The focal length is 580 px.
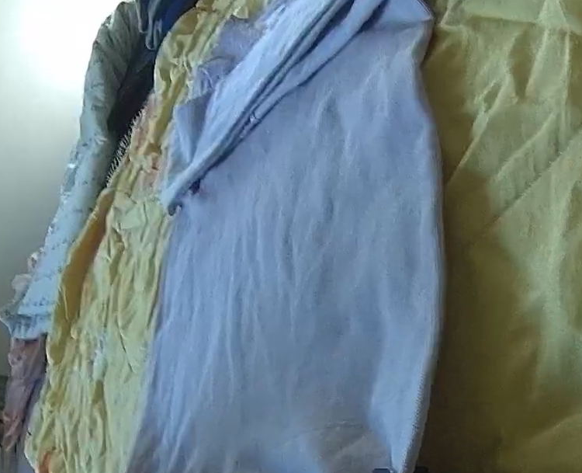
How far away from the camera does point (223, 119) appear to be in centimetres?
47.7

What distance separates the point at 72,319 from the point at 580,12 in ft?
2.815

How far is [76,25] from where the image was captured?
2140 mm

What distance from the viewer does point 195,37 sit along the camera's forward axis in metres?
0.789

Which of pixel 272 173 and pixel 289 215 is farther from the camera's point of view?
pixel 272 173

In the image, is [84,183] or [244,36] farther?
[84,183]

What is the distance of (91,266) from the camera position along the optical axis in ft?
2.869

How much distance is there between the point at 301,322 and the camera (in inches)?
9.69

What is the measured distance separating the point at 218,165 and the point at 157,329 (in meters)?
0.131

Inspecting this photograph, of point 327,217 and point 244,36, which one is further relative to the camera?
point 244,36

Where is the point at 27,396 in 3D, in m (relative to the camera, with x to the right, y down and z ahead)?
(-0.701, 0.378, 1.363)

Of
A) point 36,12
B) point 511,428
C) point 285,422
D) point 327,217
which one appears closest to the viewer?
point 511,428

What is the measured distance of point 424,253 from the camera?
0.190 metres

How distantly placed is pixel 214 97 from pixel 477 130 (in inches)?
14.04

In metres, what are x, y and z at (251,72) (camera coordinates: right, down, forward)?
(-0.034, -0.131, 0.450)

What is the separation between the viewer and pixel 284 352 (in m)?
0.250

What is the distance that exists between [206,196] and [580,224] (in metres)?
0.325

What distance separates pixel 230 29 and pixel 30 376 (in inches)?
44.05

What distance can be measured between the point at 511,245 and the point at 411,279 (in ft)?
0.126

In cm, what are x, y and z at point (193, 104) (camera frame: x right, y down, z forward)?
(-9.4, -12.6, 53.7)

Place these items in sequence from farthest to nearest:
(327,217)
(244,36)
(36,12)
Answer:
(36,12), (244,36), (327,217)

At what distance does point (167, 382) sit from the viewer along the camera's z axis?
374 millimetres

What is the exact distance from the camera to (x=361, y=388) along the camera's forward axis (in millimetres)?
194
